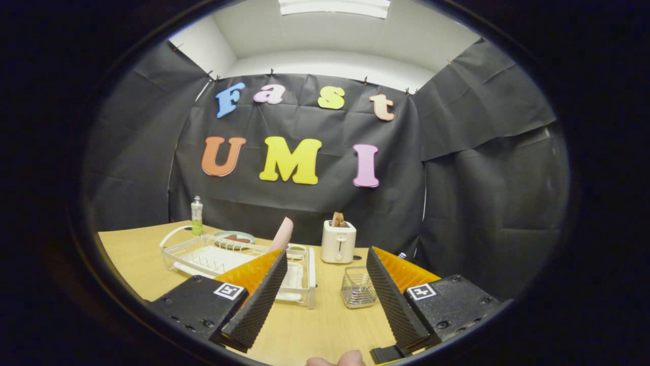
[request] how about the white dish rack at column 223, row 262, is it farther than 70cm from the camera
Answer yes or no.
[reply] no
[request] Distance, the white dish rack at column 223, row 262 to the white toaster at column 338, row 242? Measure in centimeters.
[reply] 41.8cm
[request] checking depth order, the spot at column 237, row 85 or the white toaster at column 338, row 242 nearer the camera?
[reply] the white toaster at column 338, row 242
